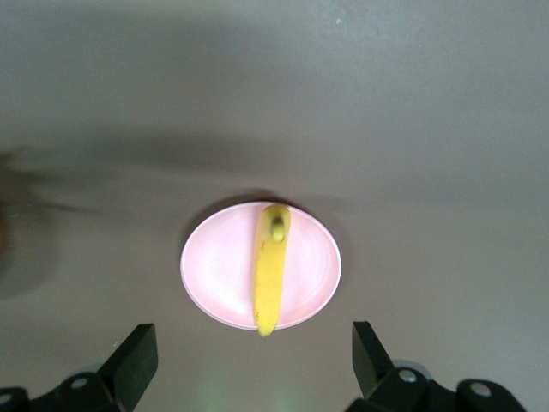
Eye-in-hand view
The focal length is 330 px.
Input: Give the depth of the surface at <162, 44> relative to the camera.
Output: About 31.1 cm.
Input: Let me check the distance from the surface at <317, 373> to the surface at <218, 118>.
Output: About 42.7 cm, straight-line.
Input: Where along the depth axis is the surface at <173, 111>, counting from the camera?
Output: I'd estimate 34.1 cm.
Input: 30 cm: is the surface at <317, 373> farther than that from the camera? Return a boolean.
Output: True
